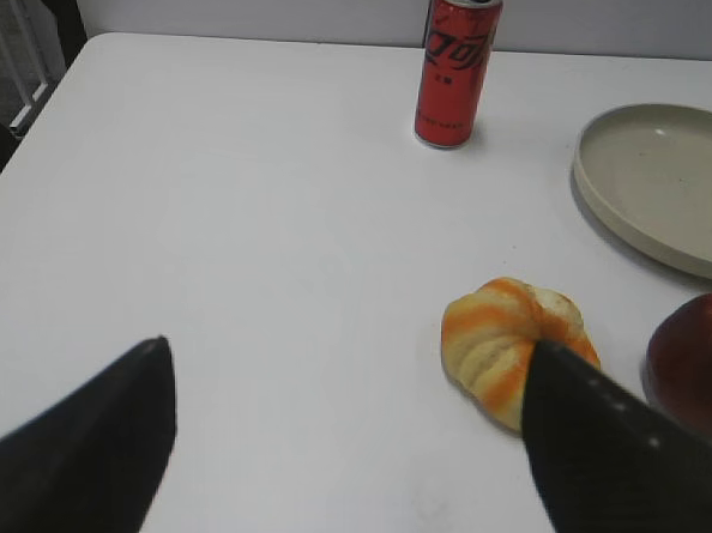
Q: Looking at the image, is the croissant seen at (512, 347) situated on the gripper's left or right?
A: Going by the photo, right.
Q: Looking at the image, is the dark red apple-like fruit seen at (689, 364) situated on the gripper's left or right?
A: Going by the photo, right.
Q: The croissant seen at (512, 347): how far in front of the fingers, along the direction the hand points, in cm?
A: Around 17.3 cm forward.
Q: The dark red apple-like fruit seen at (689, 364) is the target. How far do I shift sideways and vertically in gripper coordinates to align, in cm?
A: Move 18.2 cm right and 10.4 cm down.
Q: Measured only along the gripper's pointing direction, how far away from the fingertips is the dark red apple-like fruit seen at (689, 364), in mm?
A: About 168 mm, forward only.
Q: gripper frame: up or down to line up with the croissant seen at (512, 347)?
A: It's down.
